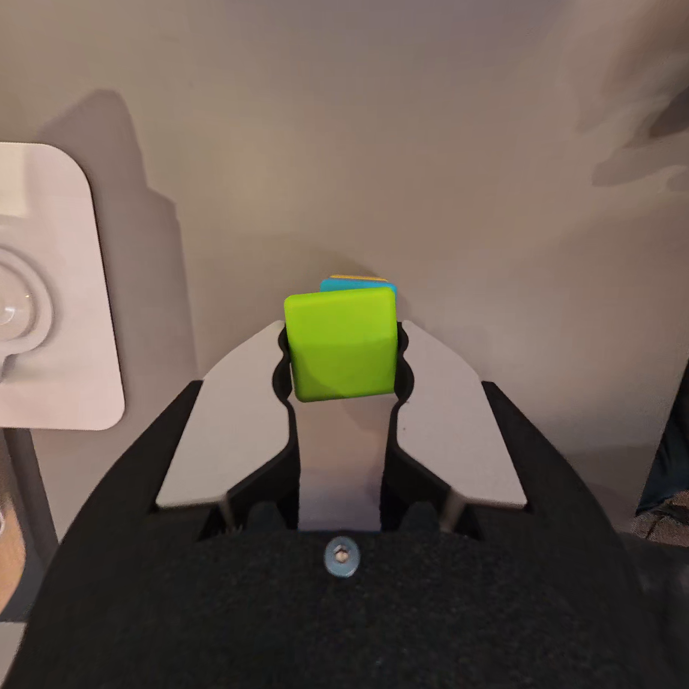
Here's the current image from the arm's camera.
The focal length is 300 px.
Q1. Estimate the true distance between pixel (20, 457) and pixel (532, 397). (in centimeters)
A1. 48 centimeters

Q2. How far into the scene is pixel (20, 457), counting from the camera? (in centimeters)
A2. 29 centimeters

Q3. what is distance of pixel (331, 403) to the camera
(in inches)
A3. 11 inches

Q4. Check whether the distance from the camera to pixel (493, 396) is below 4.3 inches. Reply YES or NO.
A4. YES

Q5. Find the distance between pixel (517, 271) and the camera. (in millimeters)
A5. 237 millimeters

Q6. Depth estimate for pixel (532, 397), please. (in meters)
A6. 0.26 meters

